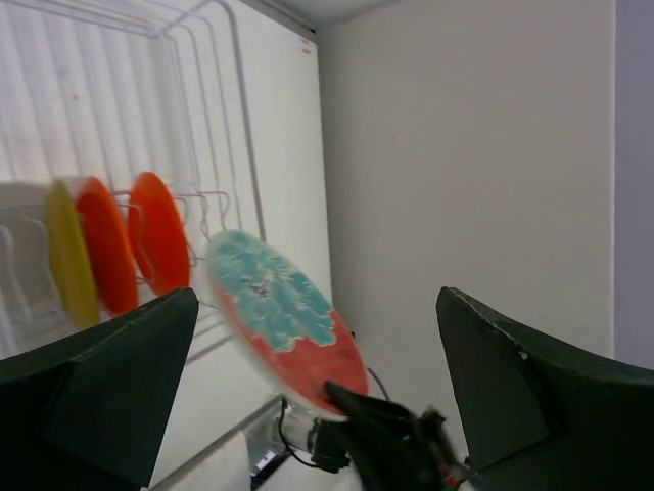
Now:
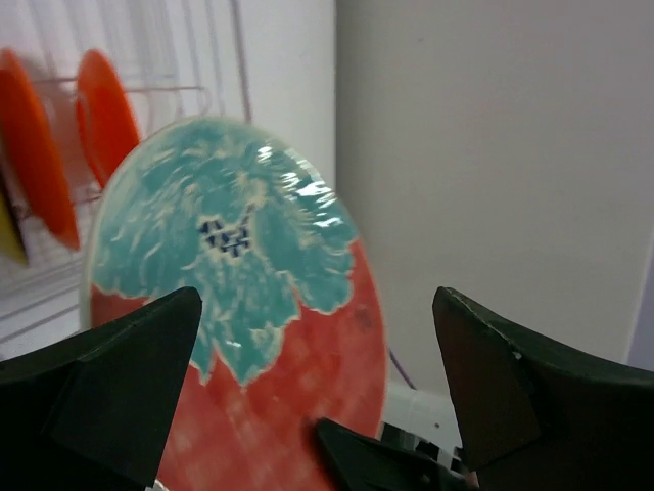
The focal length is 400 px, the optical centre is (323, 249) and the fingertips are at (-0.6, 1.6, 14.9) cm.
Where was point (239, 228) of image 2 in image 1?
[262, 287]
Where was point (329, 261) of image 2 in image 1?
[317, 320]
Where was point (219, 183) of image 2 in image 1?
[249, 264]
